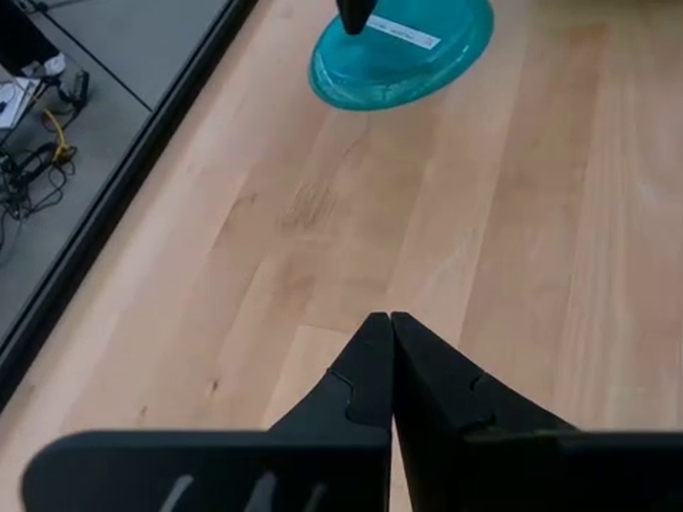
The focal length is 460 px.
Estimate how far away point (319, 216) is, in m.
0.31
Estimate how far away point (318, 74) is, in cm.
38.5
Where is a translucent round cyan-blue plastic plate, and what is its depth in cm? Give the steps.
Location: (379, 68)
Opposite edges: (313, 55), (480, 55)
Apparent size = 480 - 313 = 167 px
True size ≈ 13.8 cm
Distance from the camera = focal length · true size / apparent size = 460 · 13.8 / 167 = 38.0 cm
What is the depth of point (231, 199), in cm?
35.4
